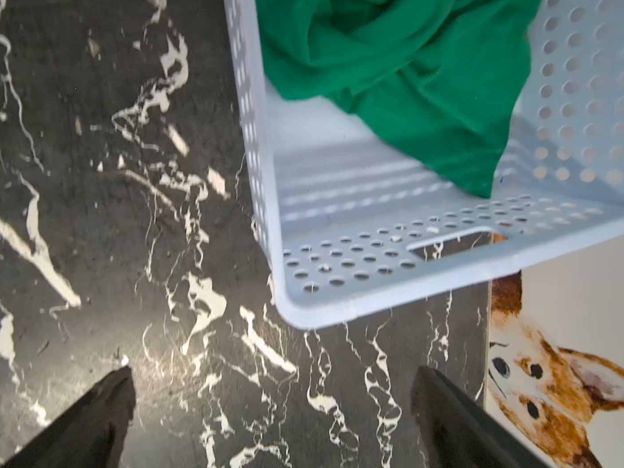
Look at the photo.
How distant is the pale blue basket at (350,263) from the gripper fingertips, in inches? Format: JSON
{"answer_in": 4.0}

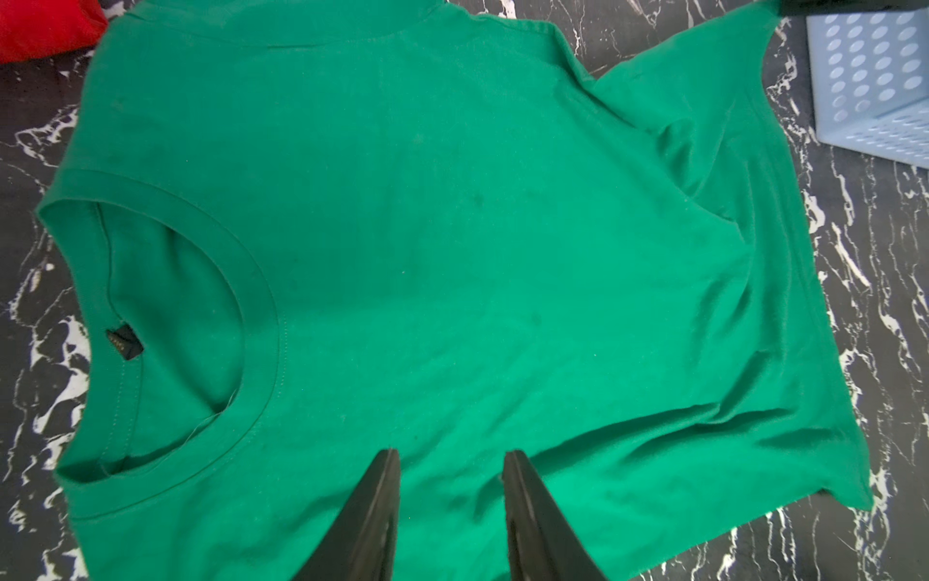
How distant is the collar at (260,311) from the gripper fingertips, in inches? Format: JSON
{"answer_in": 6.5}

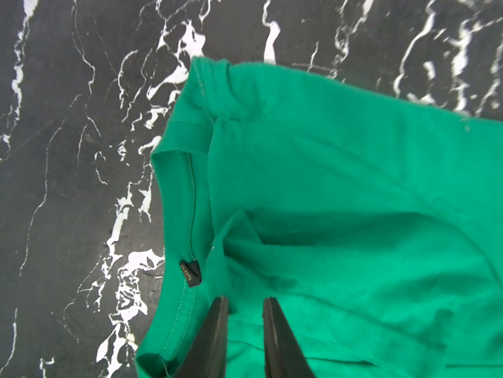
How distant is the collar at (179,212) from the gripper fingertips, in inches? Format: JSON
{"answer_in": 3.0}

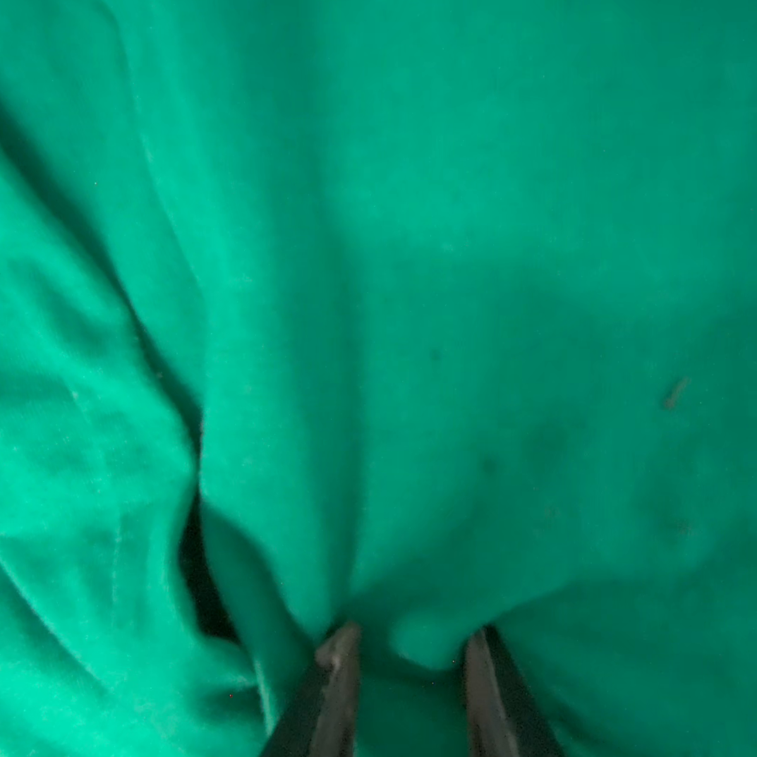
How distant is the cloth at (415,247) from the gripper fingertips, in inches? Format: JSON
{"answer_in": 2.9}

